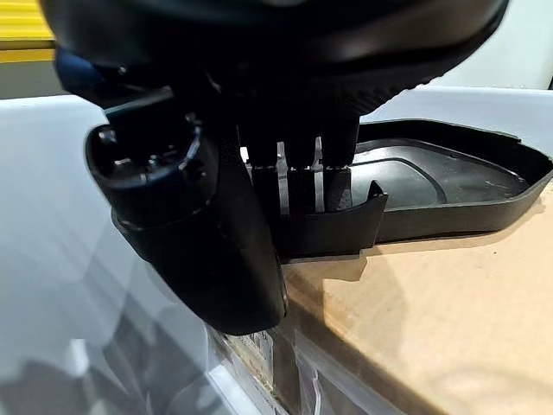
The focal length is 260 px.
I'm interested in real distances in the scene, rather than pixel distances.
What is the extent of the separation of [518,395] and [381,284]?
2.35 inches

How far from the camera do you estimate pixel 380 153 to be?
243mm

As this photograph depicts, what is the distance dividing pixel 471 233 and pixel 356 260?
6.7cm

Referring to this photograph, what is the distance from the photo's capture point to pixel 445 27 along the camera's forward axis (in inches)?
1.64

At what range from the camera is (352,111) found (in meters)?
0.068

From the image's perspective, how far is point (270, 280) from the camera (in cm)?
7.6

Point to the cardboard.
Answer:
[432, 303]

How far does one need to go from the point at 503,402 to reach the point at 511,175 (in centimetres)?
18.4

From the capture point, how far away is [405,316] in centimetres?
11.2

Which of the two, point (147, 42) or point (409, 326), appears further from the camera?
point (409, 326)

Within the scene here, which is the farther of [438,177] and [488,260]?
[438,177]

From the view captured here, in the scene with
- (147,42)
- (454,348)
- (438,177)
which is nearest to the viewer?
(147,42)

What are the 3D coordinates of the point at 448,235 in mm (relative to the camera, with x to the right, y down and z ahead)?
(93, 11, 141)

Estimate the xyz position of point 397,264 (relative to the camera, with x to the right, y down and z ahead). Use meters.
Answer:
(0.062, 0.025, 0.132)

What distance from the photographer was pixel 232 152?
2.38 inches

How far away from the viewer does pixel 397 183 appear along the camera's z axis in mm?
197

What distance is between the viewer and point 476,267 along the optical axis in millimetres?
132

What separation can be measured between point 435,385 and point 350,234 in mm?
63
